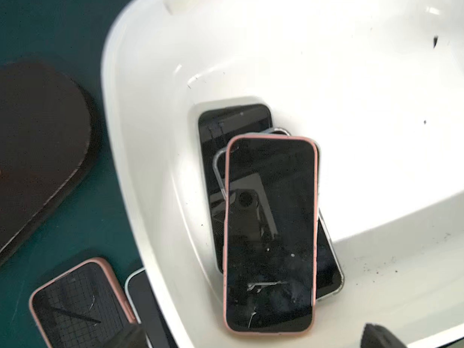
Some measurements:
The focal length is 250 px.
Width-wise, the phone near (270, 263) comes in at 74mm.
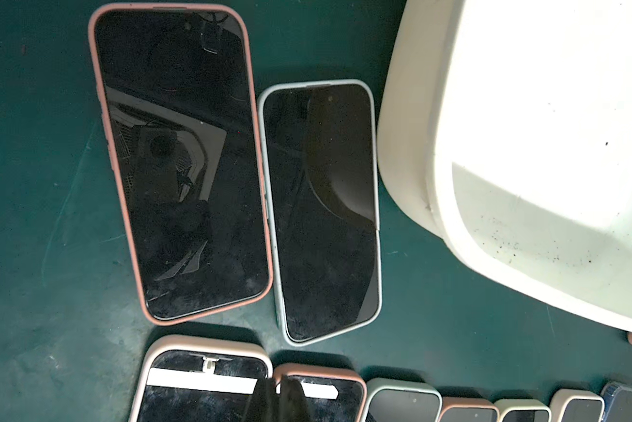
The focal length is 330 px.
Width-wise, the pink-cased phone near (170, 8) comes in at 76mm.
